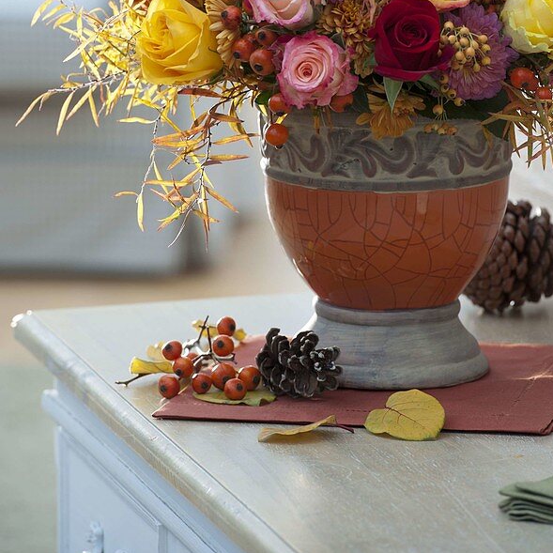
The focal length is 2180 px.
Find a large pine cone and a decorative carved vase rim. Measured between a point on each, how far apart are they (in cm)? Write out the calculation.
Large pine cone: pixel (522, 260), depth ≈ 167.3 cm
Decorative carved vase rim: pixel (385, 157), depth ≈ 143.8 cm
Difference in the image plane ≈ 14.3 cm
Depth difference = 167.3 - 143.8 = 23.5 cm
Distance = sqrt(difference in the image plane^2 + depth difference^2) = sqrt(14.3^2 + 23.5^2) = 27.5 cm
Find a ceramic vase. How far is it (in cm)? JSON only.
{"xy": [389, 240], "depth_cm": 144.7}
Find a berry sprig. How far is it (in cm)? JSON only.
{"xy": [203, 363], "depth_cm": 151.1}
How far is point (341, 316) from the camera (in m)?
1.486
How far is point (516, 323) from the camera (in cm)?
166.7
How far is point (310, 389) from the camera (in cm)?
144.3
